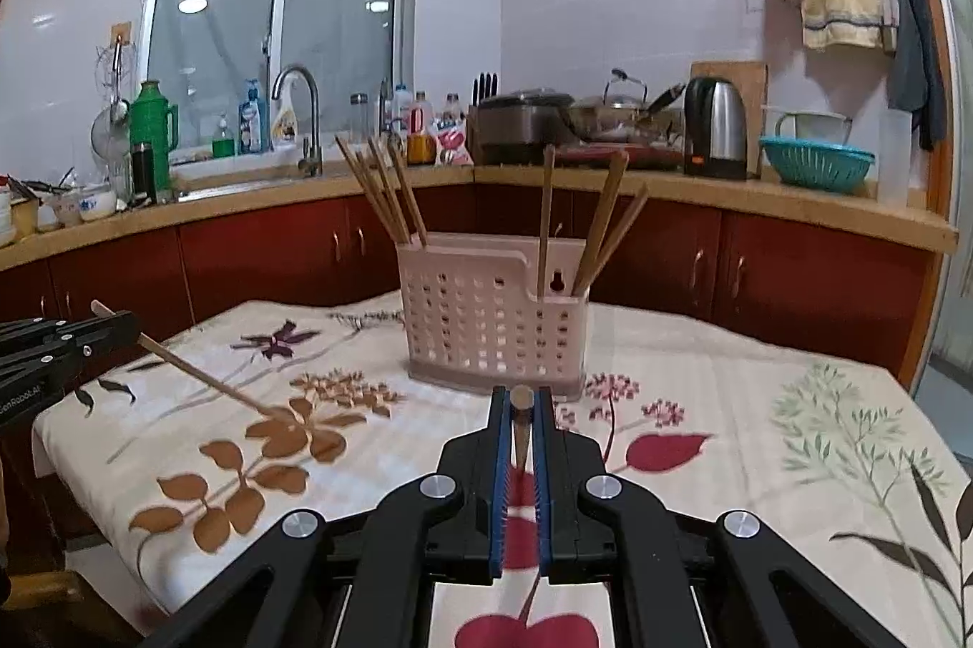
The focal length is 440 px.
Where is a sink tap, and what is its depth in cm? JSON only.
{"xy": [313, 154], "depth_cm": 126.7}
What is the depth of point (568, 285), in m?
0.436
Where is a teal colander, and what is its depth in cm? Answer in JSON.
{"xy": [813, 164], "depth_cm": 77.9}
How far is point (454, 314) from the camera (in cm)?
41.6
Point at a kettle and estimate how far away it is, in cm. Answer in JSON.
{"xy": [714, 106], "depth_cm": 80.4}
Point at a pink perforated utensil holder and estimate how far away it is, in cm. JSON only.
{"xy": [479, 329], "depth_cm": 41.4}
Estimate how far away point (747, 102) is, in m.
1.053
